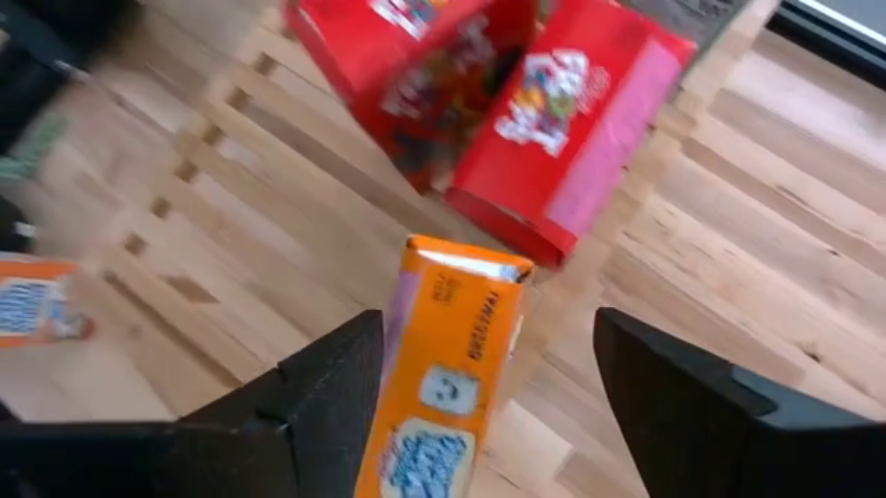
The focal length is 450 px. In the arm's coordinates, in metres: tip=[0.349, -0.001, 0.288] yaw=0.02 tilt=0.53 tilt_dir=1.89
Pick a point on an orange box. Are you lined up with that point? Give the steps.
Orange box: at (465, 270)
Spot straight below the gripper: (497, 326)
Gap right in the picture ≈ -0.008 m
Gap up in the picture ≈ 0.013 m
Picture right, in the arm's axes = (cos(yaw), sin(yaw)) = (cos(0.02), sin(0.02)) = (1.000, 0.020)
Picture up, in the arm's axes = (-sin(yaw), cos(yaw)) = (-0.020, 1.000)
Move = gap right × picture right + gap up × picture up = -0.008 × (1.000, 0.020) + 0.013 × (-0.020, 1.000) = (-0.008, 0.013) m
Goal = tip + move = (0.349, -0.001) + (-0.008, 0.013) = (0.341, 0.012) m
Length of the move = √((-0.008)² + 0.013²) = 0.015 m
Lined up (within 0.02 m)? 0.015 < 0.02, so yes
